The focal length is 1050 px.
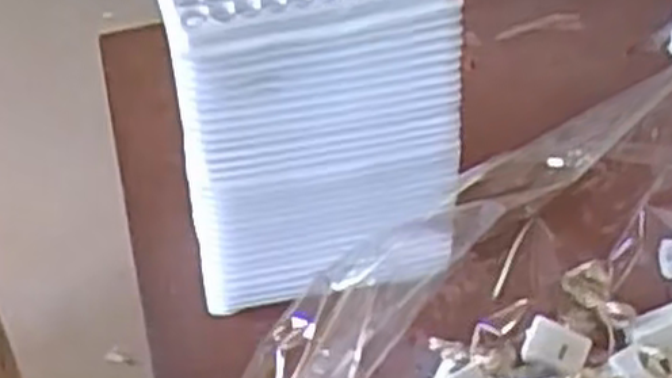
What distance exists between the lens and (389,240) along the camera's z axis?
531 mm

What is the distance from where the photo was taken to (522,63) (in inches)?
31.32

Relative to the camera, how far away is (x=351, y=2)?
46.3 cm

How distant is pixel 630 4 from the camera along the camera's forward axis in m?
0.841

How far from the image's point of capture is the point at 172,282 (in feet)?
1.822

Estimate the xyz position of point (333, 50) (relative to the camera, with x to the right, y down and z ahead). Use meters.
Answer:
(-0.001, -0.060, 0.465)

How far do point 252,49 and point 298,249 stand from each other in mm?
114

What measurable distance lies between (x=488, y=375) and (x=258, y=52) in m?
0.170

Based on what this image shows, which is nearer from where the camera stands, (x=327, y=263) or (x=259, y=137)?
(x=259, y=137)

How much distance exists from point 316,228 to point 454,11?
0.124m

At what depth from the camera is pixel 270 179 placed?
0.498 m

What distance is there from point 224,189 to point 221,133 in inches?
1.20

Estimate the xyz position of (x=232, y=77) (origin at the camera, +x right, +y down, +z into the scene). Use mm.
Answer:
(-45, -48, 462)

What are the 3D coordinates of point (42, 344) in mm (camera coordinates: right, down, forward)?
(-434, 231, 1533)

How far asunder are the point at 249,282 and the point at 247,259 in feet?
0.054

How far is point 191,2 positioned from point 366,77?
8.5 cm

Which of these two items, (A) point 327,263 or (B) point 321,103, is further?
(A) point 327,263

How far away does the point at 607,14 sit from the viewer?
0.826 m

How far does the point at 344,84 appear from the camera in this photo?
47.7cm

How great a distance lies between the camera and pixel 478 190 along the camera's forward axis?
20.87 inches
